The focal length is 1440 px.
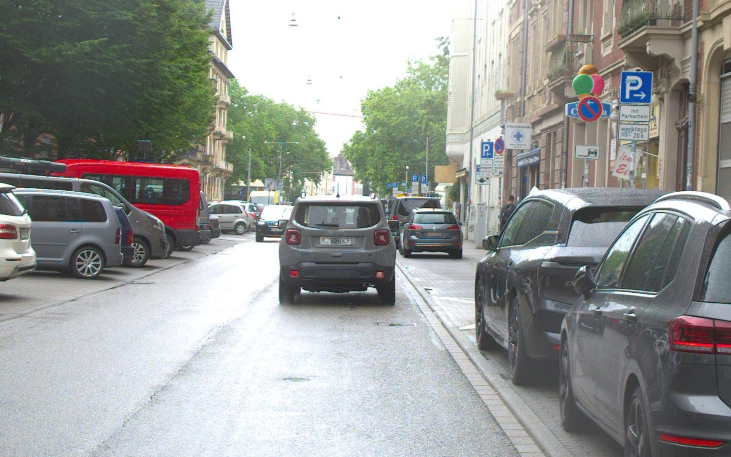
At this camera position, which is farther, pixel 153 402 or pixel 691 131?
pixel 691 131

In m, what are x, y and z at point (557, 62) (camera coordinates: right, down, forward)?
(5.58, -4.77, 41.91)

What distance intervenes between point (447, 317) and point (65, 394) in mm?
9305

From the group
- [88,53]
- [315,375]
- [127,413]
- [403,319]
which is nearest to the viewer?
[127,413]

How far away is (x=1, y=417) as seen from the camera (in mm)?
10120

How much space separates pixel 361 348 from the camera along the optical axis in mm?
15027

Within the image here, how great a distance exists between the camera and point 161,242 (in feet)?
109

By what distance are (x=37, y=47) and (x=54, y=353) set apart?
26.9 m

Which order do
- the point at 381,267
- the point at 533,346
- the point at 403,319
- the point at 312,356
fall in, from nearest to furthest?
the point at 533,346, the point at 312,356, the point at 403,319, the point at 381,267

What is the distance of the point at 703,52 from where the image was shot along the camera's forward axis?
77.0 feet

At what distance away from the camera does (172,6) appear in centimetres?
4340

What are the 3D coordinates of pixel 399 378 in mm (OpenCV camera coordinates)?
(302, 1303, 12629)

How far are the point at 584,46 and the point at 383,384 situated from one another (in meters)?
24.6

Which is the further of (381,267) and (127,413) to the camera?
(381,267)

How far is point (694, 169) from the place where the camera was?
976 inches

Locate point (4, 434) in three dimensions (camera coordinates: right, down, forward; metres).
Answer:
(-2.37, 1.34, 9.46)

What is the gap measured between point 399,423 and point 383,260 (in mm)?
10900

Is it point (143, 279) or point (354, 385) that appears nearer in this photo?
point (354, 385)

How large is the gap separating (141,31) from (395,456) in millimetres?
34425

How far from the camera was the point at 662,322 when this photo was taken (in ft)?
22.7

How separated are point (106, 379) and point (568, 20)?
2848 centimetres

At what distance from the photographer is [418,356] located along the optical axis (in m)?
14.6

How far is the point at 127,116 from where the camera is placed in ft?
156
